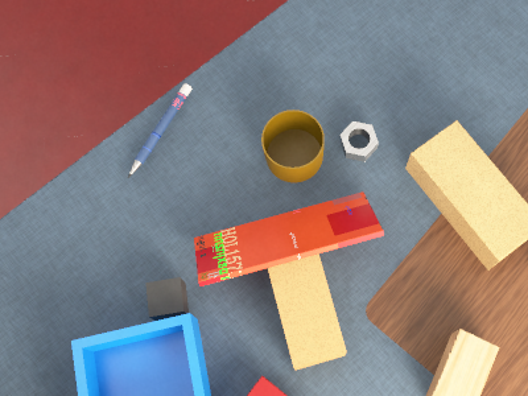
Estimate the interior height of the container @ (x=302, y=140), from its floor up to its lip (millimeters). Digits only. 44
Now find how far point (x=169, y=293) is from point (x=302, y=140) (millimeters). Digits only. 191
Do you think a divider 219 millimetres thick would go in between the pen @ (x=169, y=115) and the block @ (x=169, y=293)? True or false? False.
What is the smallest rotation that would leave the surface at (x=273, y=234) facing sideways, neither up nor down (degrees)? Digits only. 46
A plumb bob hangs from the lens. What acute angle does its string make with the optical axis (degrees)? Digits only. 16
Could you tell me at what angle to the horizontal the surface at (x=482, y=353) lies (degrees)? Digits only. 0
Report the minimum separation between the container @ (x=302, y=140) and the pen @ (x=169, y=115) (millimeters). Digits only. 93
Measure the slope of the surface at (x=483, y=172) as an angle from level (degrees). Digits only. 0
